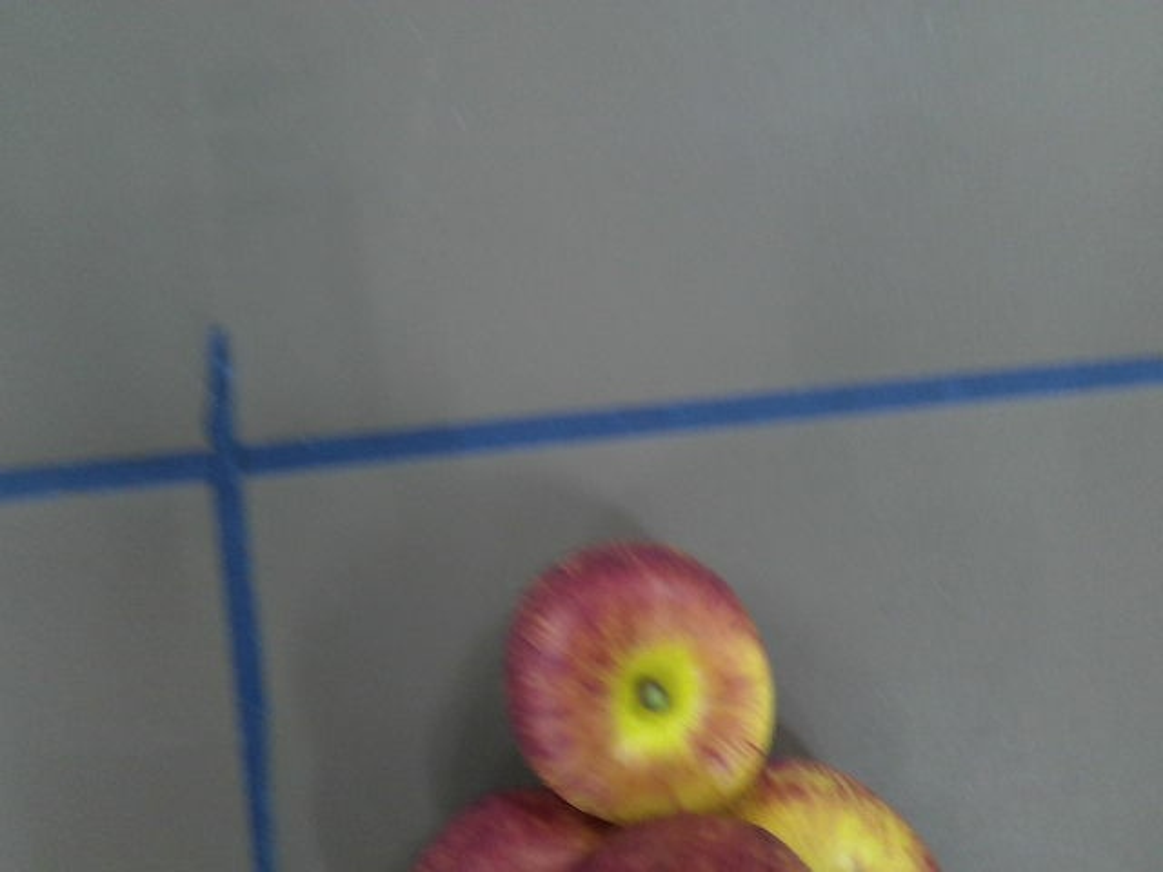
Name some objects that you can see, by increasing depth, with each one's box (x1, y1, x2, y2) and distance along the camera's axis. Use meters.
1. red yellow apple: [505, 541, 776, 823]; 0.208 m
2. red yellow apple: [731, 759, 938, 872]; 0.215 m
3. red yellow apple: [413, 788, 609, 872]; 0.220 m

